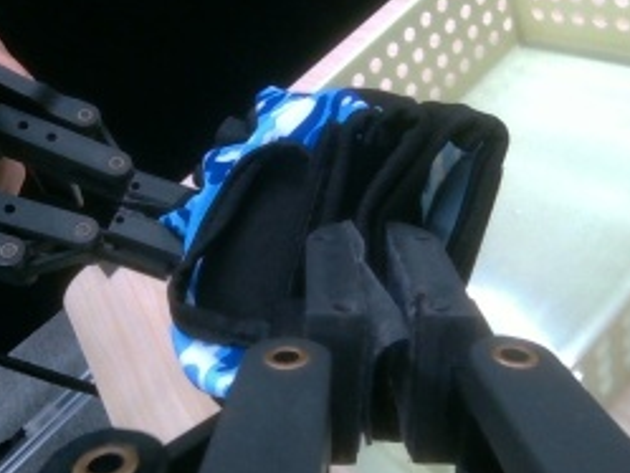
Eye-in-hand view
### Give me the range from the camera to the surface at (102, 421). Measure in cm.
129.2 centimeters

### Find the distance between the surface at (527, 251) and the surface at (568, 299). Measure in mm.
35 millimeters

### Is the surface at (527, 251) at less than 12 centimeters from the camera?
No

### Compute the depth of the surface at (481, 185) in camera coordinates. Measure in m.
0.099 meters

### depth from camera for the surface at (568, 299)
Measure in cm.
26.0 centimeters

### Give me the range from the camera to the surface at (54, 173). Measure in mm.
199 millimeters

